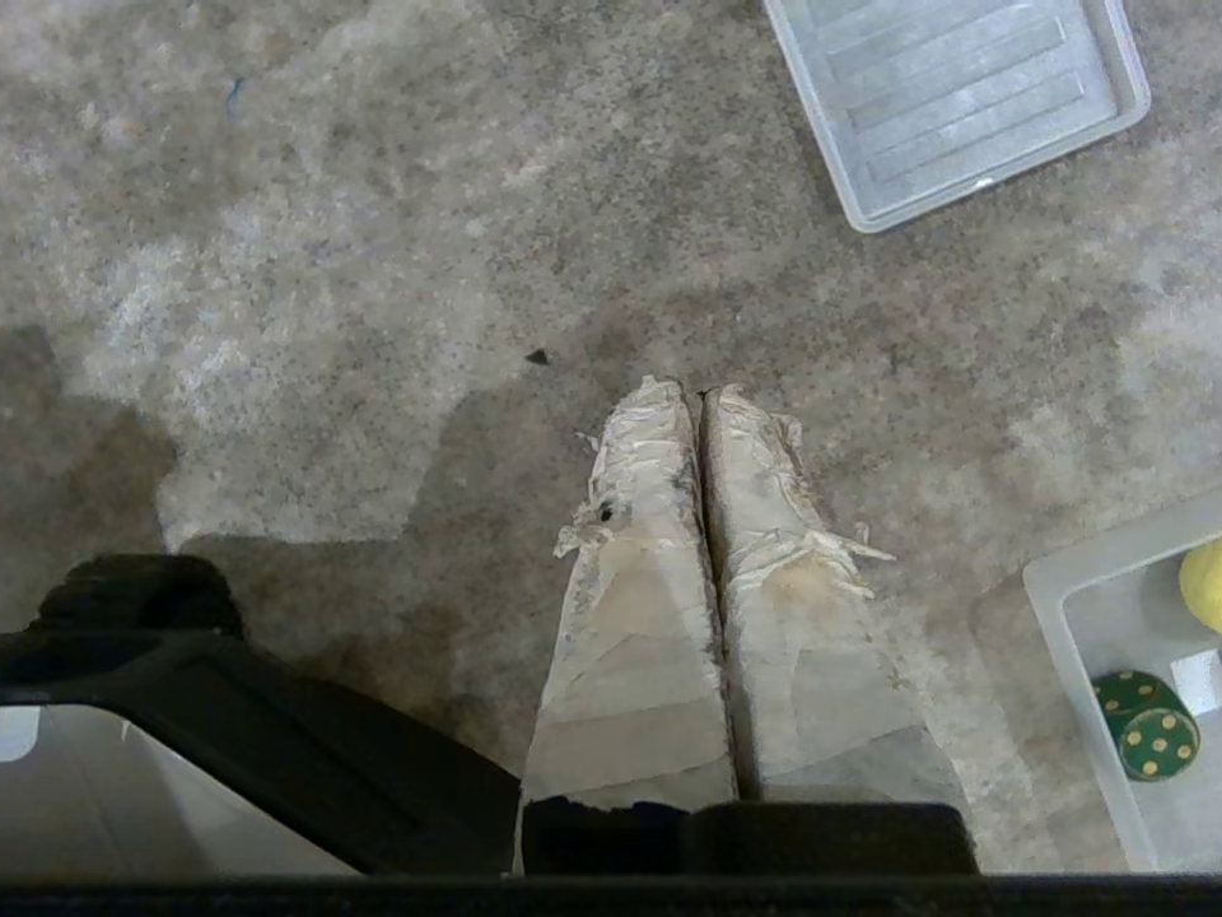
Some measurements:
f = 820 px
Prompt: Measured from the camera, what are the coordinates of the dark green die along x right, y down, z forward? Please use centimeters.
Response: (30.8, 15.2, 47.8)

